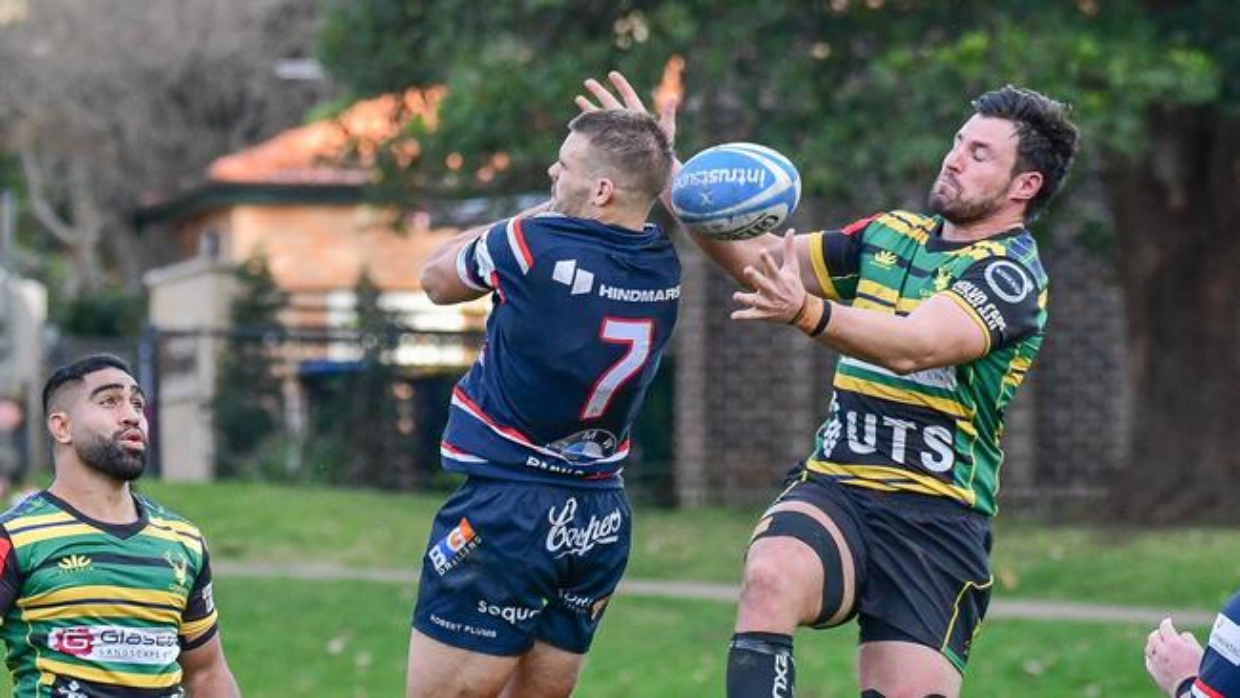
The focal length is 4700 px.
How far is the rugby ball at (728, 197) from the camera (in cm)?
1428.1
